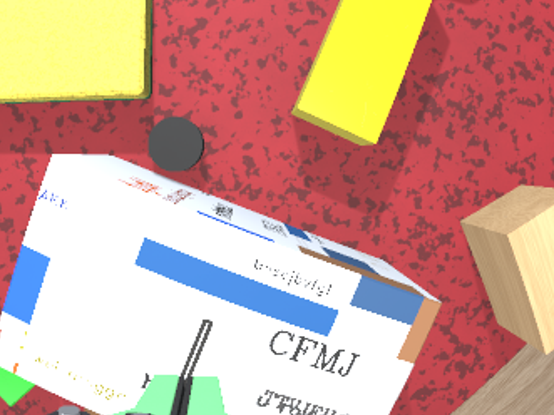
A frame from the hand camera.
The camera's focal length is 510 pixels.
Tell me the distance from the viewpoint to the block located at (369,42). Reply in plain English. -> In this image, the depth of the block located at (369,42) is roughly 23.8 centimeters.
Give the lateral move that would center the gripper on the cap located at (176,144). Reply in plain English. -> In the left-right direction, the cap located at (176,144) is displaced from the claw by 1.6 centimeters left.
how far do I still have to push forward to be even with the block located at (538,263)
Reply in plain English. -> The fingertips would come level with the block located at (538,263) after a forward move of 8.8 centimeters.
